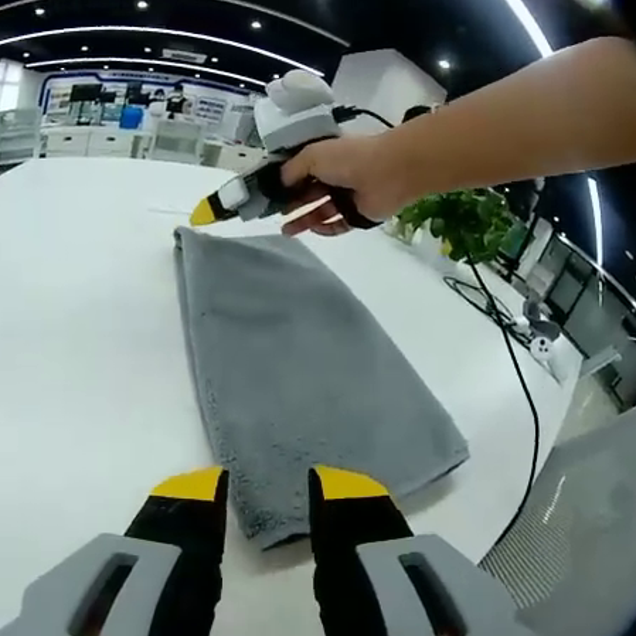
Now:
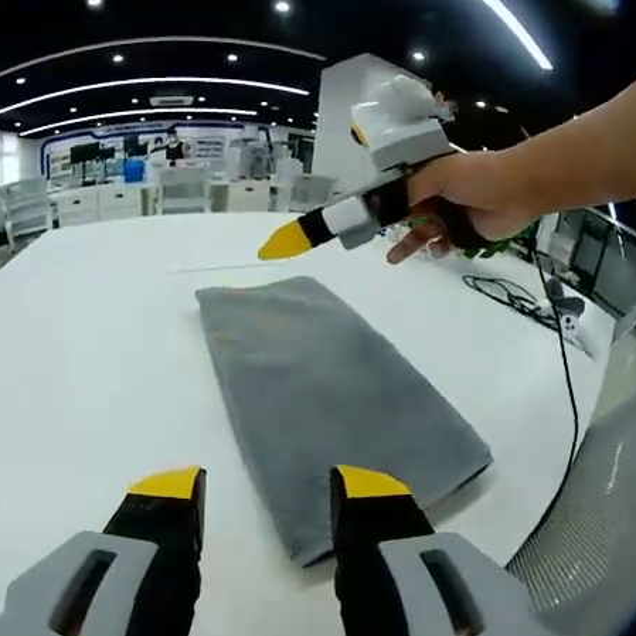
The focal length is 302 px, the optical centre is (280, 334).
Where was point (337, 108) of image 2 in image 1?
[351, 95]
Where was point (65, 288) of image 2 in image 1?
[39, 212]
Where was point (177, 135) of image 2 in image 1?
[182, 91]
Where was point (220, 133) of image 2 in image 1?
[223, 97]
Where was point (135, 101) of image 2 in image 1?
[147, 50]
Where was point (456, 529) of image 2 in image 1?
[433, 527]
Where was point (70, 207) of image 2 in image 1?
[59, 143]
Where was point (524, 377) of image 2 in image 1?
[497, 382]
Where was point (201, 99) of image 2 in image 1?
[214, 60]
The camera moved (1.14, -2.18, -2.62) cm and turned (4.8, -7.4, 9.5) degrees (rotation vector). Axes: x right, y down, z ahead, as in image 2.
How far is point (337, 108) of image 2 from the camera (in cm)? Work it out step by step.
In image 1: (351, 95)
Lens distortion: too large to triangulate
Depth ≈ 299.2 cm
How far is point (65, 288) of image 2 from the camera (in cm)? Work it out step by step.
In image 1: (39, 212)
Lens distortion: too large to triangulate
Depth ≈ 41.7 cm
